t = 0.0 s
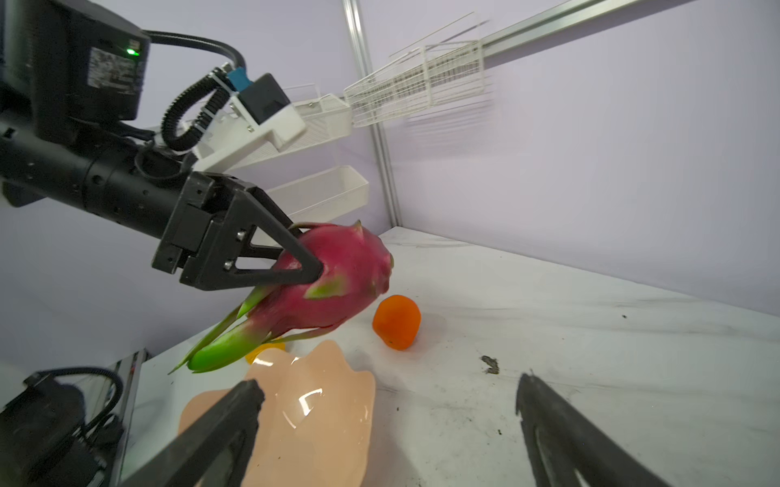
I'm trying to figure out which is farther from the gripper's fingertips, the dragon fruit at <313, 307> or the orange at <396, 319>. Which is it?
orange
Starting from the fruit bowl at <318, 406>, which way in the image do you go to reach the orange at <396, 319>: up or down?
up
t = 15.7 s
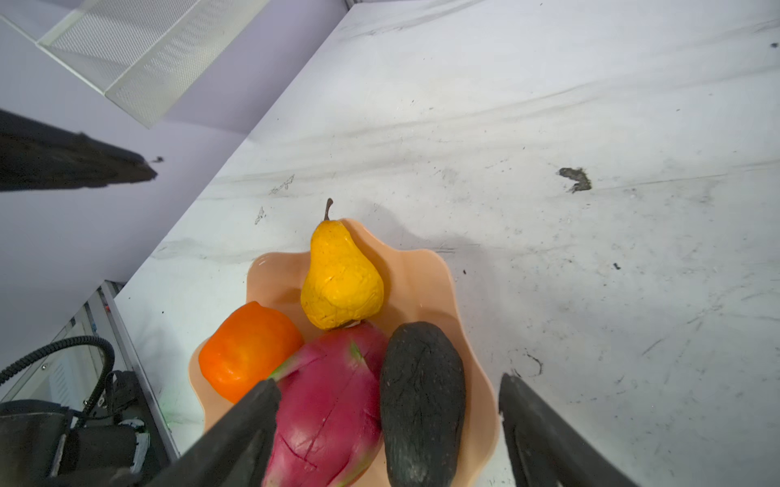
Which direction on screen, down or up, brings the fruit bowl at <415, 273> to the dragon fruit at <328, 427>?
down
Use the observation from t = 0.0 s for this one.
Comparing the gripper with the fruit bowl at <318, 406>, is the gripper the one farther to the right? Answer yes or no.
yes
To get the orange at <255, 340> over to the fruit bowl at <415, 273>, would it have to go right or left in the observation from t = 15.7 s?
right
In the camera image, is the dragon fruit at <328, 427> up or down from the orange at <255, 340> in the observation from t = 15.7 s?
down
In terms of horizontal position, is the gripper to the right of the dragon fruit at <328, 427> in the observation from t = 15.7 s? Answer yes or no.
yes
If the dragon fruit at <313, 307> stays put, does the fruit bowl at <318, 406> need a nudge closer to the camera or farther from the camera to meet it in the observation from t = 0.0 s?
closer
